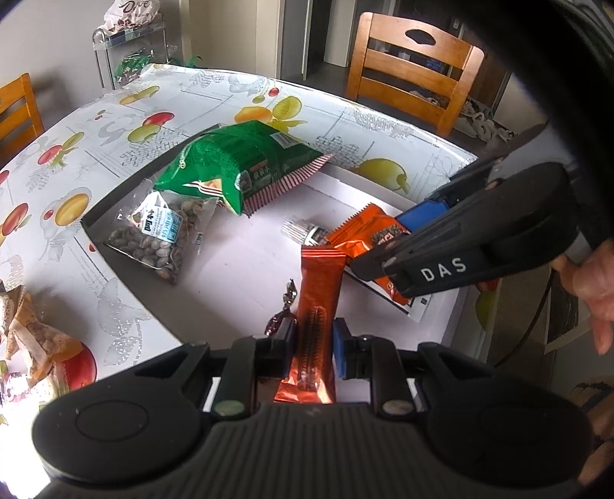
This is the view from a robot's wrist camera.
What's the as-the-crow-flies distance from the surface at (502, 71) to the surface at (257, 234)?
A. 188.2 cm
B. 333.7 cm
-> B
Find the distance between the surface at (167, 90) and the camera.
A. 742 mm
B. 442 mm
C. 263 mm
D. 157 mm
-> B
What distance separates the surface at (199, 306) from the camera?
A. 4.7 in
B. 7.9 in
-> B
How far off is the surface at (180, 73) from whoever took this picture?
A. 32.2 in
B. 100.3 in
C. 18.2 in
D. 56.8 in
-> C
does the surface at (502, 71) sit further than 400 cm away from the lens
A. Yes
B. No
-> B
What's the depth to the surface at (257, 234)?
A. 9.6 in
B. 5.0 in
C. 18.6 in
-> A
